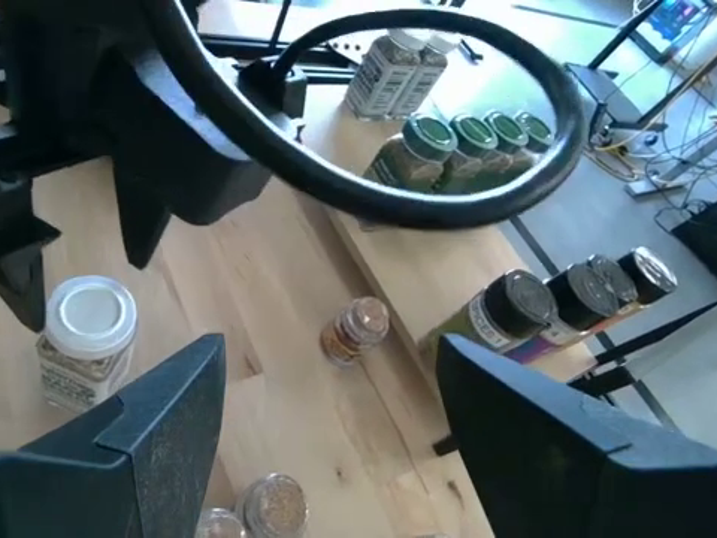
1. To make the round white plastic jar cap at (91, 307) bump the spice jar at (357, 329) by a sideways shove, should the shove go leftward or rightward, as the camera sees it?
Rightward
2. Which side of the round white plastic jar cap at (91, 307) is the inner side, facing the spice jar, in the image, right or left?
Right
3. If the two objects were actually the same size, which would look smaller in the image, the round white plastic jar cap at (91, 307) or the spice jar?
The spice jar
